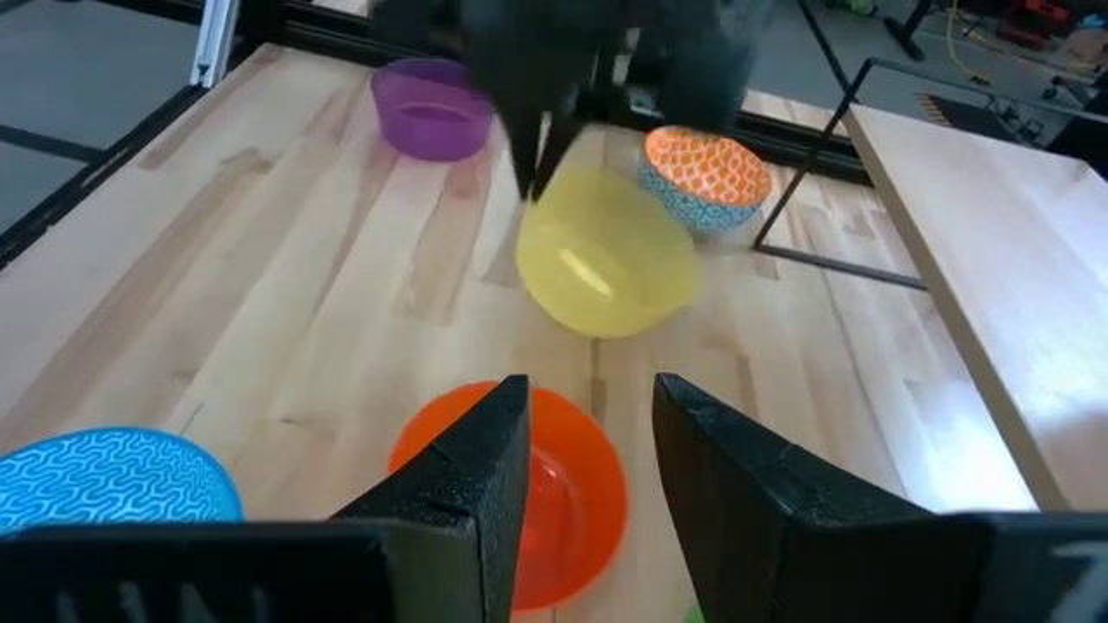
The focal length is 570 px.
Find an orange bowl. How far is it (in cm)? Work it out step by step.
Position in the image: (707, 170)
Edge pixels: (637, 164), (763, 200)
Size in pixels = sqrt((763 - 637)^2 + (200 - 164)^2) = 131 px
True size: about 11.7 cm
Distance = focal length * true size / size in pixels = 570 * 11.7 / 131 = 50.9 cm
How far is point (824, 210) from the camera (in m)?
0.586
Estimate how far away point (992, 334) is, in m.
0.251
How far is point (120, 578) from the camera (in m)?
0.034
